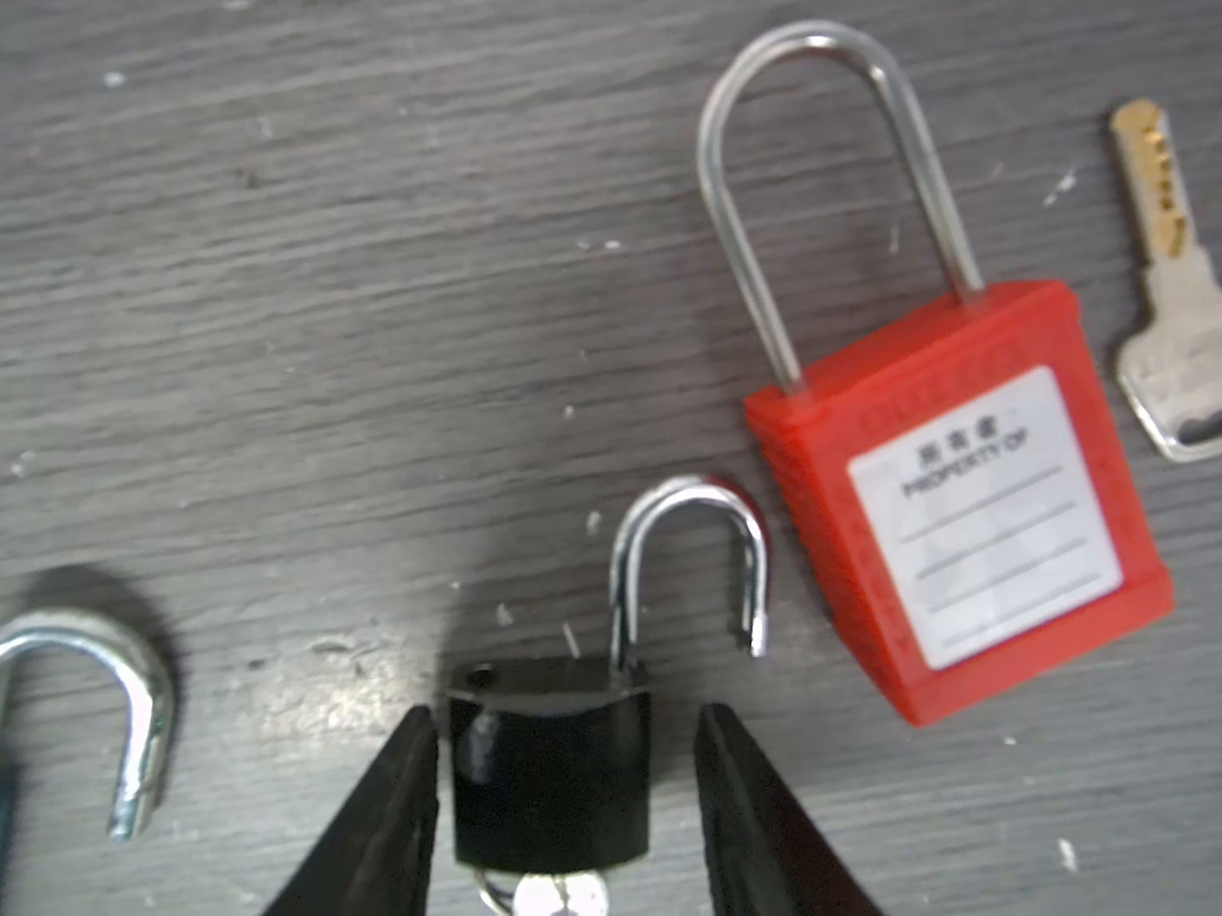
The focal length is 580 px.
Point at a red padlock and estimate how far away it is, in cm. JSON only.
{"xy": [939, 442], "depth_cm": 7.4}
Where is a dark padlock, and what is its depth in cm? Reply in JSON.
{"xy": [547, 723], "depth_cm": 8.7}
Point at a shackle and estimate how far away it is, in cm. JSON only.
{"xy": [807, 38], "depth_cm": 8.1}
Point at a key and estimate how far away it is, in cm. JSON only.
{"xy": [1193, 366], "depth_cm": 9.1}
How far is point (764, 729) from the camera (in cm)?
10.1
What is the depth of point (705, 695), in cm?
10.0
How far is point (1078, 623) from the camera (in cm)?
7.6
